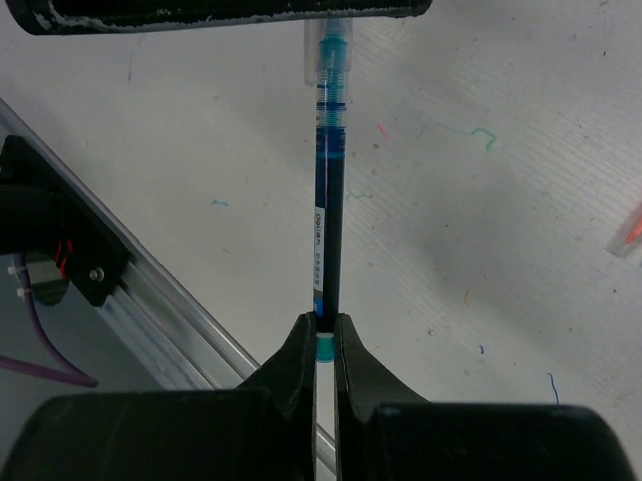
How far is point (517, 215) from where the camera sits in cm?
22.1

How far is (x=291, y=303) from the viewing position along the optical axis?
29.1cm

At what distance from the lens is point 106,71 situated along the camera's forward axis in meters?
0.347

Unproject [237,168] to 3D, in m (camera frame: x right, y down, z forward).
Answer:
(-0.070, -0.059, 0.299)

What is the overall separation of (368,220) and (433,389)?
0.382 ft

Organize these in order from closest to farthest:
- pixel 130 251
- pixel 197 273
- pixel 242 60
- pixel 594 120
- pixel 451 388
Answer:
pixel 594 120 < pixel 451 388 < pixel 242 60 < pixel 197 273 < pixel 130 251

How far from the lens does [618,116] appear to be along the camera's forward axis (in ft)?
0.642

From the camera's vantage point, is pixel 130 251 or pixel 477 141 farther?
pixel 130 251

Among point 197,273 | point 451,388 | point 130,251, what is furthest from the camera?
point 130,251

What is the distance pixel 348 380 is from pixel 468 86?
199 mm

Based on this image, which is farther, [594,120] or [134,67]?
[134,67]

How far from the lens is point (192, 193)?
0.320m

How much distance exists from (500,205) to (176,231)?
252 millimetres

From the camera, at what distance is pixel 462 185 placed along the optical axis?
0.759ft

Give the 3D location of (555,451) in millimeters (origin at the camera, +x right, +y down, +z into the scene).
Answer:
(18, 17, 31)

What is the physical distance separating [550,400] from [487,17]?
0.219m

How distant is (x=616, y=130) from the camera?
0.645 ft

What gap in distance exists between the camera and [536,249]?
0.218 meters

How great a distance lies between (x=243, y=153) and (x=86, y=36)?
0.207m

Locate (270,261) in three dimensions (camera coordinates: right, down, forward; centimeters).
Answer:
(-4.4, 1.1, 29.5)

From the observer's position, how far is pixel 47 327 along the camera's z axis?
1.404ft

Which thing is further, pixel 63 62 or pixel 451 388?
pixel 63 62

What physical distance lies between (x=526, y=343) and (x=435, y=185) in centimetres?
10.5
